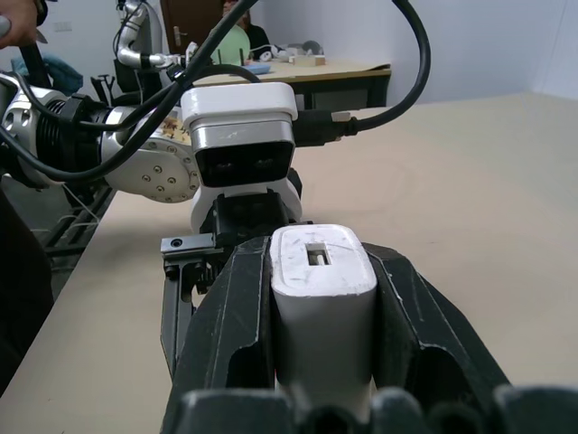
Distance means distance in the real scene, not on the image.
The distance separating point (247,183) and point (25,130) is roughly 15.9 cm.
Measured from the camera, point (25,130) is 22.8 cm away.
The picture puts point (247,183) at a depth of 18.1 cm.
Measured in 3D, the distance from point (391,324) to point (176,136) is 21.1 cm.
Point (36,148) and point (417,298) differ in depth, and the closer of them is point (417,298).
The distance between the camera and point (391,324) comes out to 6.6 cm.
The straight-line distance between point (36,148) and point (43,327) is 11.5 cm.
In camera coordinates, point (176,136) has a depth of 24.1 cm.
